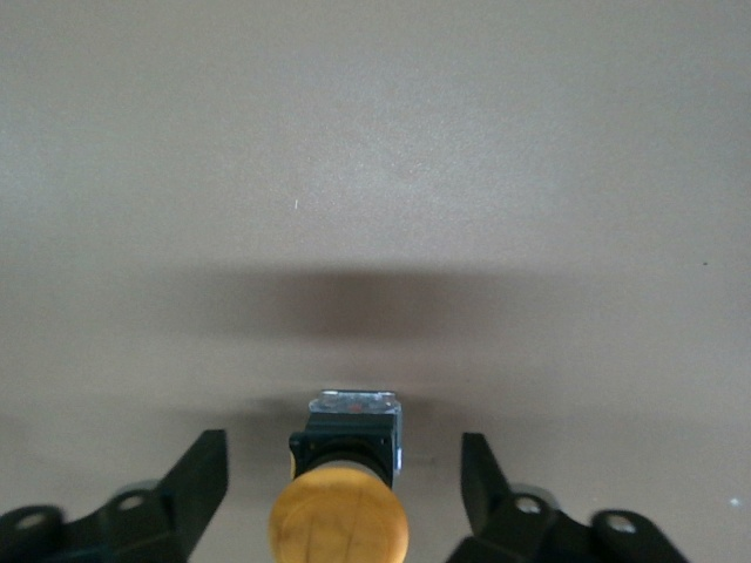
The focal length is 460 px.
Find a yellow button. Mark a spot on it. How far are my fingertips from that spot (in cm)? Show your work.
Where the fingertips would meet: pixel (348, 448), depth ~ 16.4 cm
Yellow button: pixel (337, 515), depth ~ 12.1 cm
Forward = object depth - fingertip depth = 12.1 - 16.4 = -4.3 cm
Right of the fingertips ~ 0.0 cm
Down from the fingertips ~ 0.3 cm
Distance = sqrt(forward**2 + right**2 + down**2) = sqrt((-4.3)**2 + 0.0**2 + 0.3**2) = 4.3 cm
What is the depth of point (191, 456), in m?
0.131
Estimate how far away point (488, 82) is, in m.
0.182
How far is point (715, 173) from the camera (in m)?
0.183
